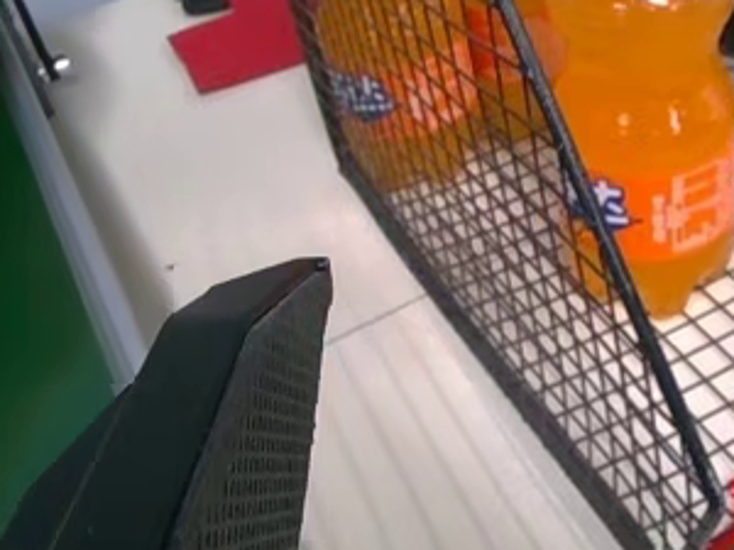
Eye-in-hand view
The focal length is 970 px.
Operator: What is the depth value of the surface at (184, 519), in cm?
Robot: 6 cm
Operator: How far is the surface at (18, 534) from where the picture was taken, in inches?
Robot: 3 in
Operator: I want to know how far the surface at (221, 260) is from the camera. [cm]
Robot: 40 cm
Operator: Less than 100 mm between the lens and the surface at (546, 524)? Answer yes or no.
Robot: No
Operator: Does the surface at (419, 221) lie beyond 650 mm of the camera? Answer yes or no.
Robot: No
